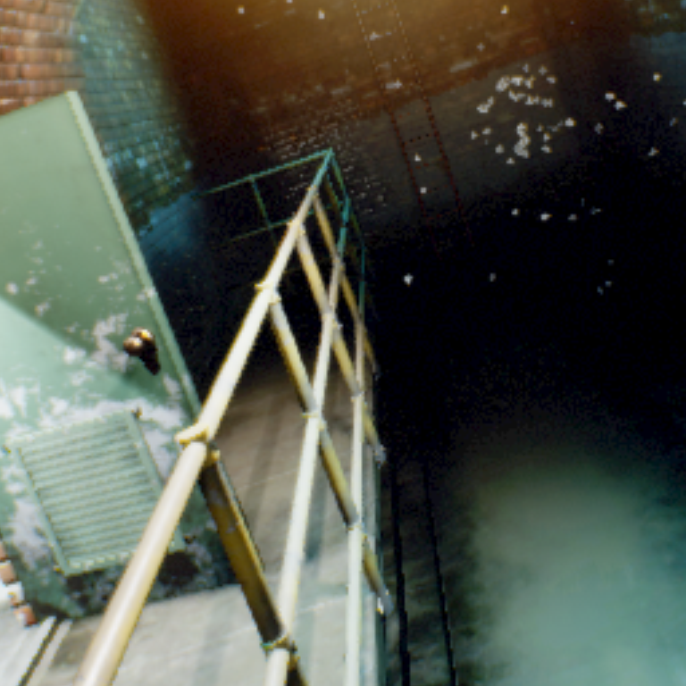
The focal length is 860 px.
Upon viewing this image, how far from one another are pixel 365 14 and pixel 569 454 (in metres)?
5.98

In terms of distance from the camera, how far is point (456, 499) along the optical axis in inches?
230

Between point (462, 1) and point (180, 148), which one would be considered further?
point (462, 1)

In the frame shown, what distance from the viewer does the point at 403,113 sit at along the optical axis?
32.4 ft

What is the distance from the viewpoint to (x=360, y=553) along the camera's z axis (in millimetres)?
3181

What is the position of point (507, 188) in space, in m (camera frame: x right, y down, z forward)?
(2.01, -1.91, 10.12)

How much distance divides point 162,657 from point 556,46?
8.19m

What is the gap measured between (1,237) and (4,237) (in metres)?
0.01

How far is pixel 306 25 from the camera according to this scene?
9574 mm

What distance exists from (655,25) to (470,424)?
12.9ft

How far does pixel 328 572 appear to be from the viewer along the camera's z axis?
366 centimetres

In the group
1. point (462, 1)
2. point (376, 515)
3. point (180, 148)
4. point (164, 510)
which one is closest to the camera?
point (164, 510)

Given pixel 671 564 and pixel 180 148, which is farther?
pixel 180 148

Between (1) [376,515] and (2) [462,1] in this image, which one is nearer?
(1) [376,515]

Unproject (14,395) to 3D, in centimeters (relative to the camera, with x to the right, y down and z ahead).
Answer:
(-134, 18, 371)

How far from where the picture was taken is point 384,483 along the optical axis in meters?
5.75

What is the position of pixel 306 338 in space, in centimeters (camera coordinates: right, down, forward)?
(-27, -8, 688)

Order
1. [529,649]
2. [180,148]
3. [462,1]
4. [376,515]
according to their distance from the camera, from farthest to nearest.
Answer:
[462,1] → [180,148] → [529,649] → [376,515]

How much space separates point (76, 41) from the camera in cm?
542

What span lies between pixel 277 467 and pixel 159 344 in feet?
4.95

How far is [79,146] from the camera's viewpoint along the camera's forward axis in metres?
3.24

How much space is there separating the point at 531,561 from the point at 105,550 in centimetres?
233

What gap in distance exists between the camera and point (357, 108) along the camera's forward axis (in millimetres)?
9861
